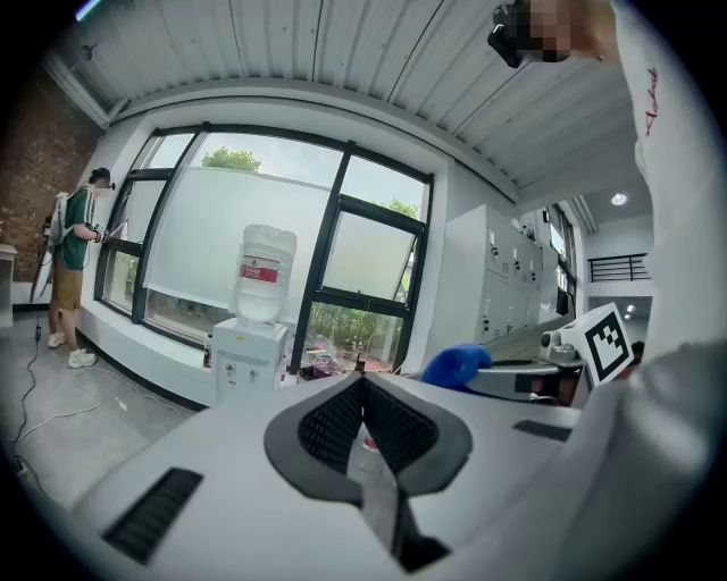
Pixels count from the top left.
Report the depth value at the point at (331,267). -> Roughly 151.1 cm
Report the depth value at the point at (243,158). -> Roughly 122.4 cm
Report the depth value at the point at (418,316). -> Roughly 147.7 cm
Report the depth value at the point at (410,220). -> Roughly 157.5 cm
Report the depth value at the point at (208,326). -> Roughly 127.3 cm
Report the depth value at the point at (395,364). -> Roughly 156.7 cm
